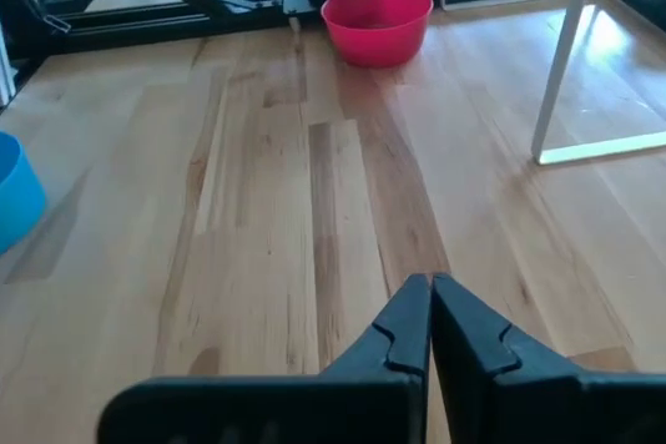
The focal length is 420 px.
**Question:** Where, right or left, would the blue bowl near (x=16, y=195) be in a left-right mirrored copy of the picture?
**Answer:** right

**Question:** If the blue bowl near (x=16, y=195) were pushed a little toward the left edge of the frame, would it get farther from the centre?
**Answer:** yes

